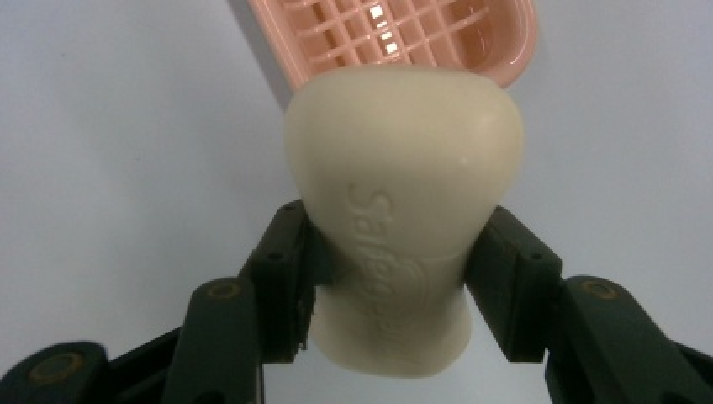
distance camera the cream soap bar @ (402, 209)
[A] 3.0in
[B] 2.1in

A

Give the depth of the pink soap dish @ (404, 32) relative to the camera.
[A] 8.5in
[B] 3.8in
[C] 12.6in
[D] 5.7in

D

What's the length of the vector from the cream soap bar @ (402, 209) to the spot at (322, 236)?

0.9in

What is the depth value of the spot at (322, 236)?
[A] 1.9in
[B] 3.4in

B

How far off is the spot at (194, 148) from whoever took this picture?
[A] 6.0in
[B] 2.9in
[C] 2.0in
[D] 4.2in

A

Please estimate how far the pink soap dish @ (404, 32) lies from the spot at (24, 100).
[A] 5.9in
[B] 17.0in
[C] 10.0in
[D] 3.5in

A

Can you tell if the spot at (464, 313) is closer to the camera than the spot at (475, 15)?
[A] Yes
[B] No

A

Find the real distance, not the image one, between the spot at (207, 22) and the spot at (464, 313).
[A] 3.4in
[B] 2.2in
[C] 5.5in
[D] 8.7in

C

